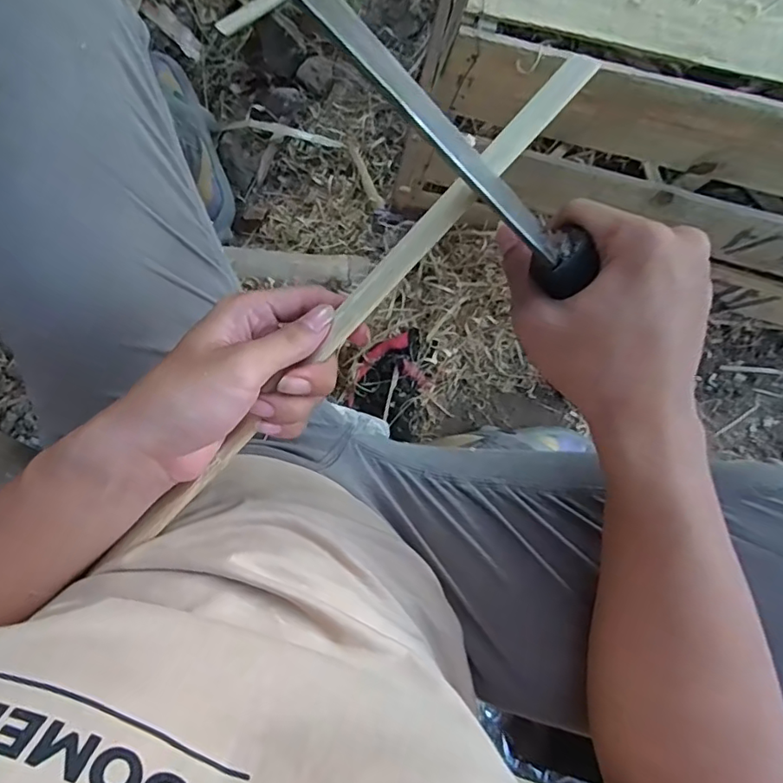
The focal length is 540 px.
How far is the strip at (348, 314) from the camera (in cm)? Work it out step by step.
Opposite edges: (586, 56), (119, 555)
Actual span ≈ 35.7 cm
Span in pixels = √((586 − 119)² + (555 − 56)²) = 683 px
Depth = focal length × actual span / span in pixels = 540 × 35.7 / 683 = 28.2 cm
